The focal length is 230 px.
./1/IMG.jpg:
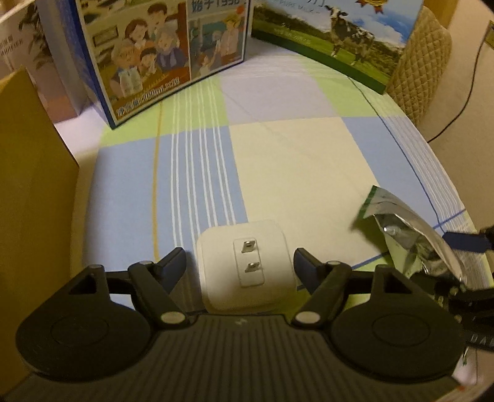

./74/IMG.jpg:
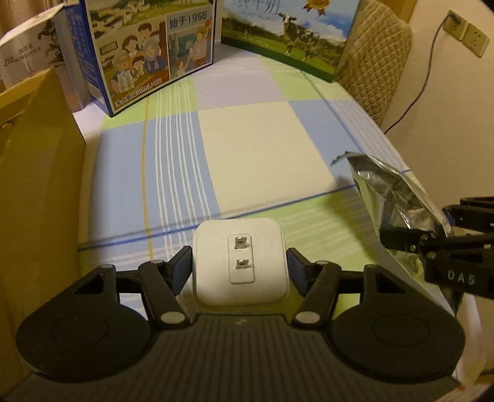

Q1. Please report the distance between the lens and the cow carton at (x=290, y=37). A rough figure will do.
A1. From where the picture was taken, the cow carton at (x=290, y=37) is about 368 millimetres away.

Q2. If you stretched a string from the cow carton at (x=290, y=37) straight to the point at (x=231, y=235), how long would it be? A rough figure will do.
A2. A string stretched from the cow carton at (x=290, y=37) to the point at (x=231, y=235) would measure 419 millimetres.

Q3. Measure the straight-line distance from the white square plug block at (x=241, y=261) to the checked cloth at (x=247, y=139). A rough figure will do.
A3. Straight-line distance, the white square plug block at (x=241, y=261) to the checked cloth at (x=247, y=139): 196 millimetres.

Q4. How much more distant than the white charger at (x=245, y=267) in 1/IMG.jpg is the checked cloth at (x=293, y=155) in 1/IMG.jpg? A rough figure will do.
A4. Taking the white charger at (x=245, y=267) in 1/IMG.jpg as the reference, the checked cloth at (x=293, y=155) in 1/IMG.jpg is farther away by 96 millimetres.

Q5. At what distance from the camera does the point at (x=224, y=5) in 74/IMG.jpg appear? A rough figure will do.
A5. The scene depth at the point at (x=224, y=5) in 74/IMG.jpg is 371 millimetres.

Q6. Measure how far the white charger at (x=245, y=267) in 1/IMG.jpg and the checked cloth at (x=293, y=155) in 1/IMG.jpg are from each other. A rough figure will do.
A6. The straight-line distance between the white charger at (x=245, y=267) in 1/IMG.jpg and the checked cloth at (x=293, y=155) in 1/IMG.jpg is 136 millimetres.

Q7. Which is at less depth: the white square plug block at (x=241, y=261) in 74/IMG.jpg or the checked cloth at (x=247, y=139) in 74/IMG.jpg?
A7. Of the two, the white square plug block at (x=241, y=261) in 74/IMG.jpg and the checked cloth at (x=247, y=139) in 74/IMG.jpg, the one nearest the camera is the white square plug block.

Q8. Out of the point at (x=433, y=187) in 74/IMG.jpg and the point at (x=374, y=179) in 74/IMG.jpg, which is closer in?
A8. For the point at (x=433, y=187) in 74/IMG.jpg versus the point at (x=374, y=179) in 74/IMG.jpg, closer to the camera is the point at (x=374, y=179) in 74/IMG.jpg.

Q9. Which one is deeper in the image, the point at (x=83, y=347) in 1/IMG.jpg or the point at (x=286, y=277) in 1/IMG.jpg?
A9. Ranking the point at (x=286, y=277) in 1/IMG.jpg and the point at (x=83, y=347) in 1/IMG.jpg by depth, the farther comes out as the point at (x=286, y=277) in 1/IMG.jpg.

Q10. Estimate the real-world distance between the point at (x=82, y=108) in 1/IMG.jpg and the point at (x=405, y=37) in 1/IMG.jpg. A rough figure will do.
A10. The point at (x=405, y=37) in 1/IMG.jpg lies at a distance from the point at (x=82, y=108) in 1/IMG.jpg of about 473 millimetres.

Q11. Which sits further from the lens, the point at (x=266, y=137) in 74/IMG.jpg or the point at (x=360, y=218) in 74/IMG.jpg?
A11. Of the pair the point at (x=360, y=218) in 74/IMG.jpg and the point at (x=266, y=137) in 74/IMG.jpg, the one farther out is the point at (x=266, y=137) in 74/IMG.jpg.

